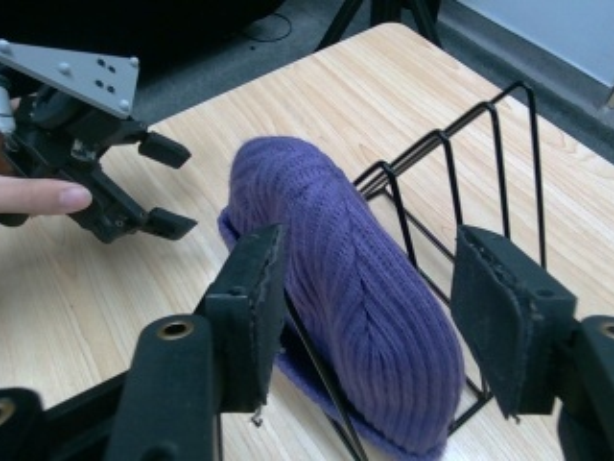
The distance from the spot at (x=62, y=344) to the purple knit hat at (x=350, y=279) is 272 millimetres.
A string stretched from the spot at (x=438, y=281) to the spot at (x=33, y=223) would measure 368 millimetres.
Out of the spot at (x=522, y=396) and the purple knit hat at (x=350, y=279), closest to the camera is the spot at (x=522, y=396).
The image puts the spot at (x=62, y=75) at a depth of 257 millimetres.
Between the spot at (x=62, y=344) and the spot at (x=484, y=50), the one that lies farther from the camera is the spot at (x=484, y=50).
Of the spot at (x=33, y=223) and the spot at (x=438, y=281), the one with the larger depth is the spot at (x=33, y=223).
